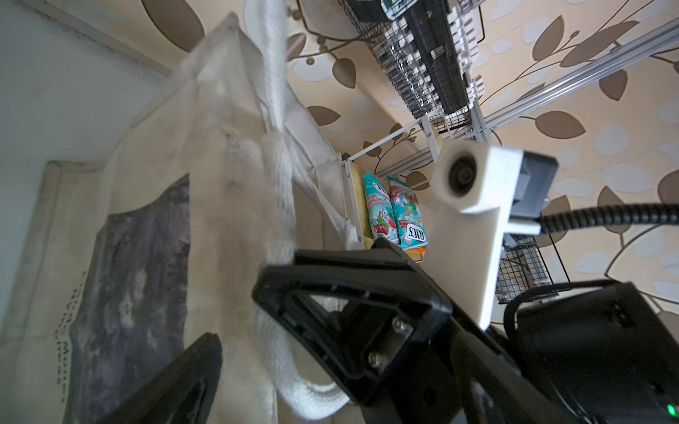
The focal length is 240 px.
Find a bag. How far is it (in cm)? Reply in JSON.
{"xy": [404, 200], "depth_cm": 55.6}
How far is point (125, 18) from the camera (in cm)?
37.2
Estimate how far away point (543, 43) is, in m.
0.547
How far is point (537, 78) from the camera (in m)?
0.653
